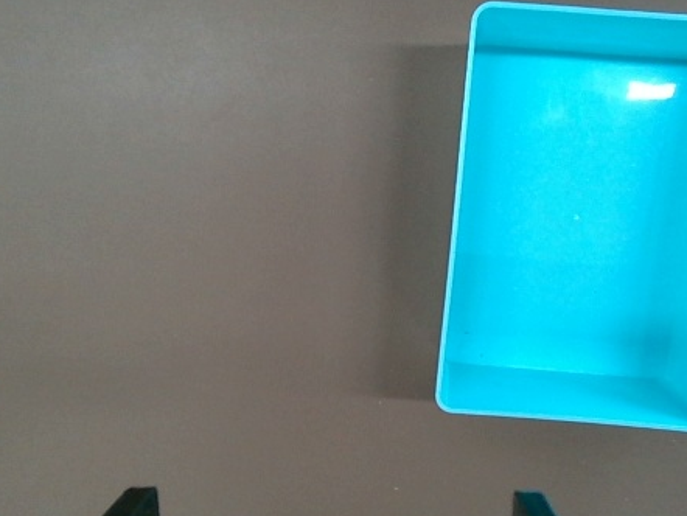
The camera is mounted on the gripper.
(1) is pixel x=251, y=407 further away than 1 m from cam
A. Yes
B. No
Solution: B.
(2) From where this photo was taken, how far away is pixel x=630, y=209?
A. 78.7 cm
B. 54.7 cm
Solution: B.
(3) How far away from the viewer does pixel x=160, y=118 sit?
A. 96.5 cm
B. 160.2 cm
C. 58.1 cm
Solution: C.
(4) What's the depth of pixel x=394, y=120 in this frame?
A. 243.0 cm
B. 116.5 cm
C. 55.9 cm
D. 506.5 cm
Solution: C.
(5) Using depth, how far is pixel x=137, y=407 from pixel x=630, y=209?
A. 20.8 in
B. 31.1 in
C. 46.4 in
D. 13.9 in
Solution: A.
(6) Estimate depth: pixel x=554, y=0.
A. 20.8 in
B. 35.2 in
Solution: A.
